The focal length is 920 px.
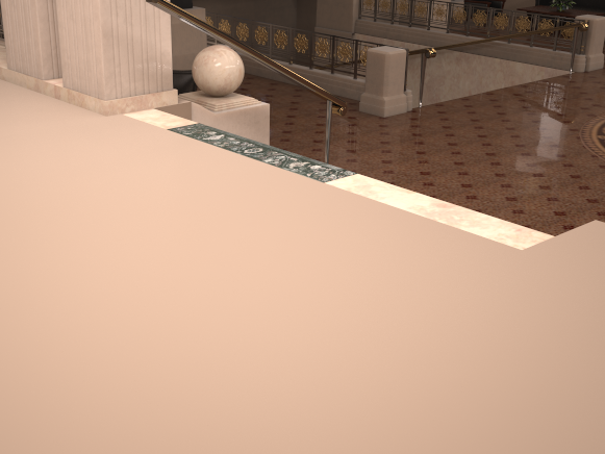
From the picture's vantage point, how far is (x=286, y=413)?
11.4 feet

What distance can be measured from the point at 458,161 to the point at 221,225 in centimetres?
532

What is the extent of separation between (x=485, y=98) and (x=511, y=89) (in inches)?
32.5

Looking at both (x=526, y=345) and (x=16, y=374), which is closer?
(x=16, y=374)

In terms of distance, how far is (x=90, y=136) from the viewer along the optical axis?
23.5 feet

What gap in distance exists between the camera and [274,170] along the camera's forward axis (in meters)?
6.44

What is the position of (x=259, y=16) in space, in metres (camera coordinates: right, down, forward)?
(-1.20, -5.85, 26.17)

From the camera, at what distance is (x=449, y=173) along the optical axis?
9778 mm

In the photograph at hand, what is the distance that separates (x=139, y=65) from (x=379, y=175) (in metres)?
2.94

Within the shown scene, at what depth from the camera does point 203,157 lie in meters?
6.69

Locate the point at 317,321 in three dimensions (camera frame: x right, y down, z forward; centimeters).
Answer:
(7, 44, 423)

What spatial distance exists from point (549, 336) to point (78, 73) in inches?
205

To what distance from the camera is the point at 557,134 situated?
1136 centimetres

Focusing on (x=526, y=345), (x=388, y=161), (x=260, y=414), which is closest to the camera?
(x=260, y=414)

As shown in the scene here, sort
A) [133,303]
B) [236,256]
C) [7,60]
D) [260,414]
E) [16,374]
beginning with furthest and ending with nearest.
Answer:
[7,60]
[236,256]
[133,303]
[16,374]
[260,414]

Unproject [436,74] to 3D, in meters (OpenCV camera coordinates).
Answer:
(2.45, -2.76, 17.12)

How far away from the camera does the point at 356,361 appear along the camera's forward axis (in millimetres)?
3875

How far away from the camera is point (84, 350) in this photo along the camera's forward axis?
12.8 feet

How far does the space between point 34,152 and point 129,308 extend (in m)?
2.83

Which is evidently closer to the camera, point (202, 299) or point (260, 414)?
point (260, 414)

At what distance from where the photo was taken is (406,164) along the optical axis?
10.1m

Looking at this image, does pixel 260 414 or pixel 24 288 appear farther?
pixel 24 288

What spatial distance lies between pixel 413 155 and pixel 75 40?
13.5ft
